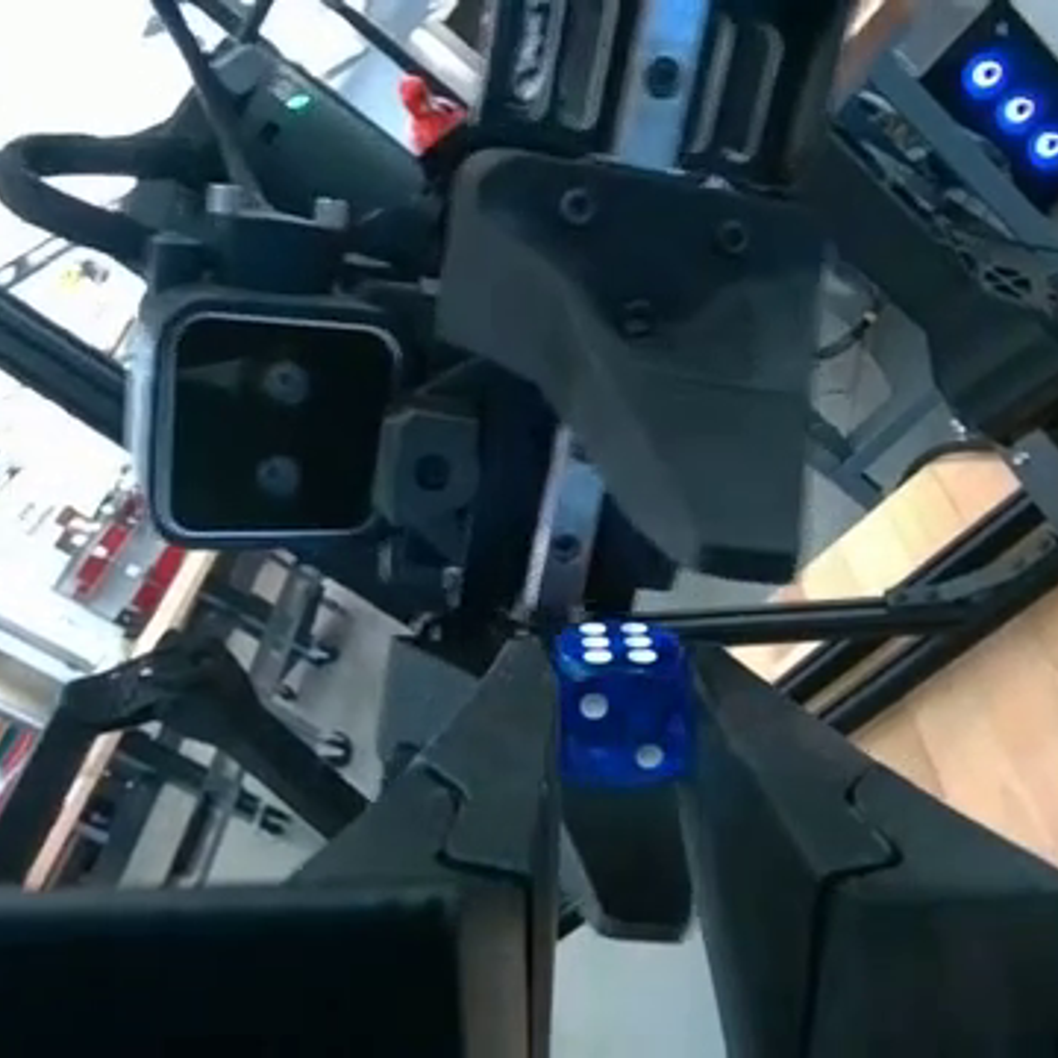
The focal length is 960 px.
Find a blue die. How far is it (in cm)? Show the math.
Position in the image: (618, 659)
Opposite edges: (623, 621), (623, 786)
Size in the image = 786 - 621 = 165 px
Actual size ~ 1.8 cm
Distance = focal length * actual size / size in the image = 960 * 1.8 / 165 = 10.5 cm
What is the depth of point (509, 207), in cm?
14.5
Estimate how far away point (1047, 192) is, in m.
2.24
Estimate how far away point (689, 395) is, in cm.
13.7
